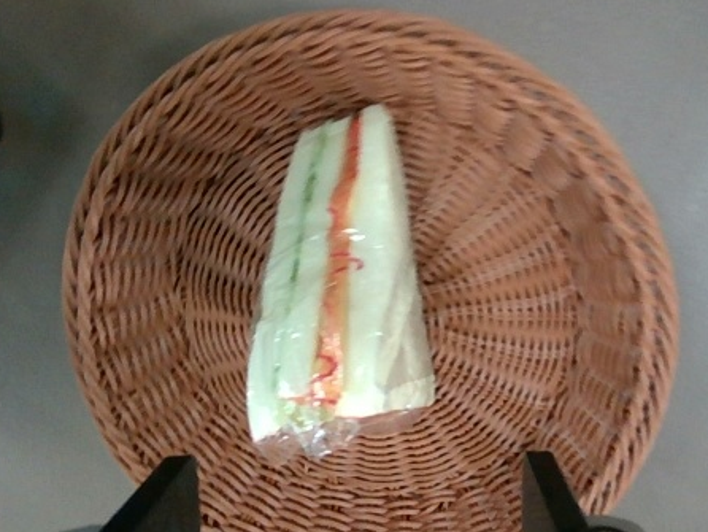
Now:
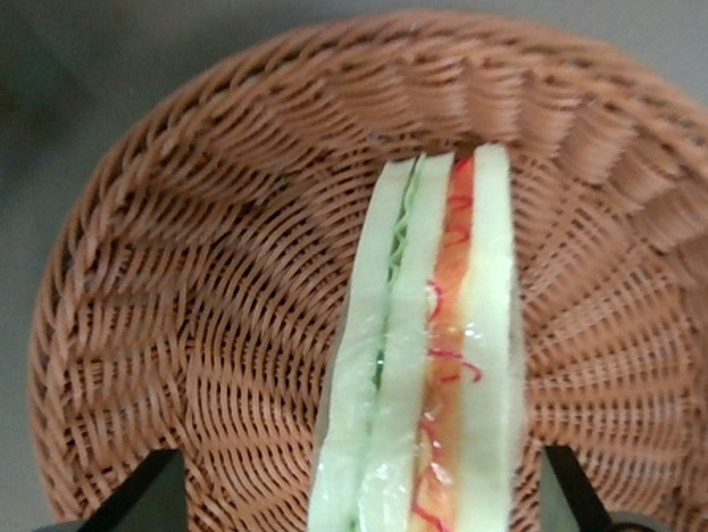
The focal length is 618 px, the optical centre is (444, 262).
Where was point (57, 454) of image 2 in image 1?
[94, 381]
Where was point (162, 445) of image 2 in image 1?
[173, 375]
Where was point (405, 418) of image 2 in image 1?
[311, 298]
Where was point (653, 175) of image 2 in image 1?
[495, 111]
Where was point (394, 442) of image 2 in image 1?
[303, 315]
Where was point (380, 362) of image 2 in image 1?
[296, 267]
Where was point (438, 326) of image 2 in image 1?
[334, 236]
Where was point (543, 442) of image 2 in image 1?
[457, 333]
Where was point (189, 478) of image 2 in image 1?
[198, 399]
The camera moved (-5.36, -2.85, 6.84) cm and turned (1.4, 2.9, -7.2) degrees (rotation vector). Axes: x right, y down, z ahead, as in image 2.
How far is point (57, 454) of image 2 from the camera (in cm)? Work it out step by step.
In image 1: (94, 381)
Lens distortion: small
With the camera's turn undone = (94, 381) rotated by (-1.4, -2.9, 7.2) degrees = (36, 352)
Disparity in y = 352 - 454 = -102 px
Pixels from centre = 352 - 262 = 90 px
Depth = (focal length * move down - pixels from centre * move ahead) / disparity = (618 * (-2.85) - 90 * 6.84) / (-102) = (-1761.3 - 615.6) / (-102) = -2376.9 / (-102) = 23.3 cm
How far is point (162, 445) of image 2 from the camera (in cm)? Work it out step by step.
In image 1: (173, 375)
Lens distortion: small
With the camera's turn undone = (173, 375) rotated by (-1.4, -2.9, 7.2) degrees = (120, 356)
Disparity in y = 356 - 445 = -89 px
Pixels from centre = 356 - 262 = 94 px
Depth = (focal length * move down - pixels from centre * move ahead) / disparity = (618 * (-2.85) - 94 * 6.84) / (-89) = (-1761.3 - 642.96) / (-89) = -2404.26 / (-89) = 27.0 cm
